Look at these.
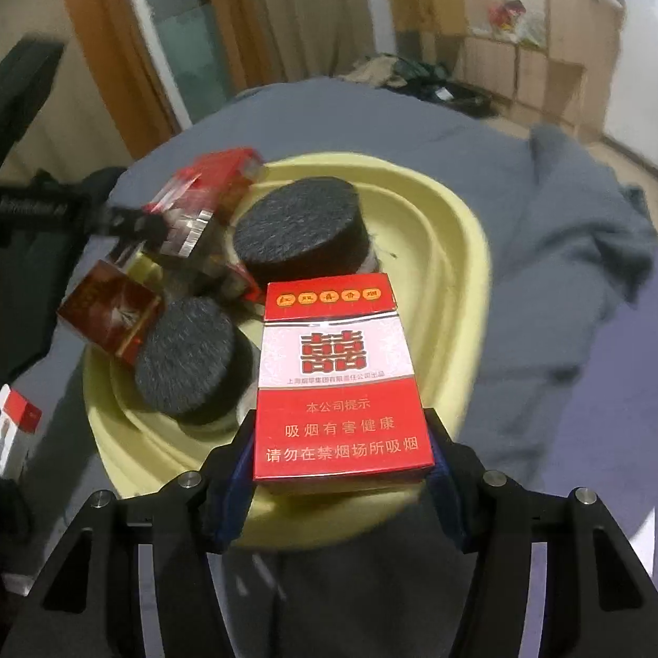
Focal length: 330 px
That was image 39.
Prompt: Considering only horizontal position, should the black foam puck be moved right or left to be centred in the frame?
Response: right

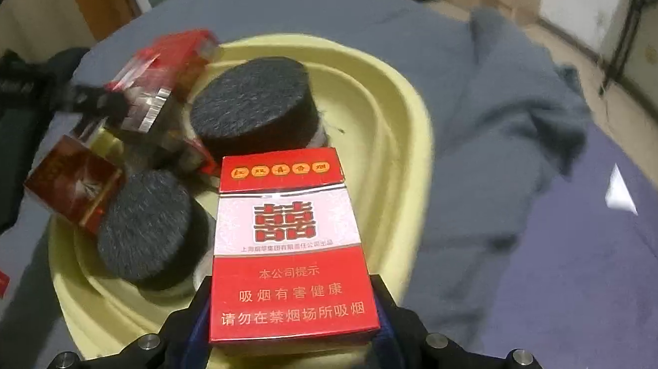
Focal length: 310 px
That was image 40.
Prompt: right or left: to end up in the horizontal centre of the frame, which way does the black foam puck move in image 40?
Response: right

